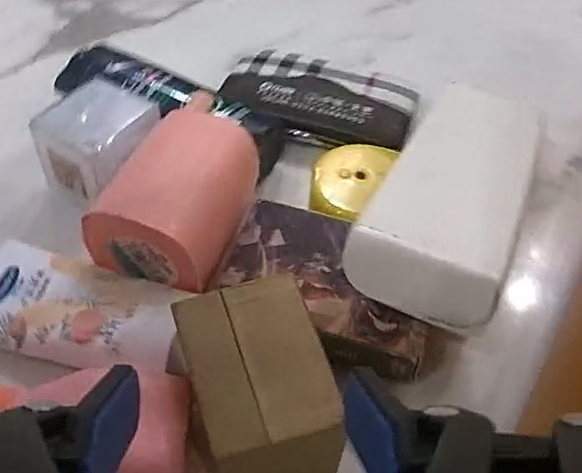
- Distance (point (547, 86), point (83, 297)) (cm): 31
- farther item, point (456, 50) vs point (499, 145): point (456, 50)
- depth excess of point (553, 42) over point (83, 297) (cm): 17
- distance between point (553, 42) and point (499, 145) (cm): 19
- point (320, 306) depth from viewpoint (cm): 24
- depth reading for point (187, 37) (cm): 40
